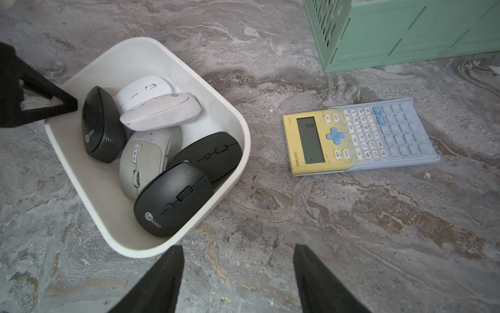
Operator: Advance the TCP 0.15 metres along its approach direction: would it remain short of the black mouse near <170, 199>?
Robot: Nope.
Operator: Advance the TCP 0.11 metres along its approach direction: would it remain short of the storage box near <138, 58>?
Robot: Yep.
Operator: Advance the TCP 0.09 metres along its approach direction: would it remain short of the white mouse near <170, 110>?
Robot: Yep.
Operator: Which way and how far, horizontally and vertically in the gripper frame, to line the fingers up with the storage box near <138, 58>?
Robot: Left: 146 millimetres and up: 91 millimetres.
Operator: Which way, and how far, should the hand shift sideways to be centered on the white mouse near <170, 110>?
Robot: Left: 88 millimetres.
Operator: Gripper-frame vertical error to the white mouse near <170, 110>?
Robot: Up: 36 millimetres.
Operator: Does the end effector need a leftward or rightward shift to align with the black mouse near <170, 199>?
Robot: Left.
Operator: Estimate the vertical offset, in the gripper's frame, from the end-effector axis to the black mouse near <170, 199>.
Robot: Down: 25 millimetres.
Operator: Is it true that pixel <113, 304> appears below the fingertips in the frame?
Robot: Yep.
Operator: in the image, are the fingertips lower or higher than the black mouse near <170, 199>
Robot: Lower.
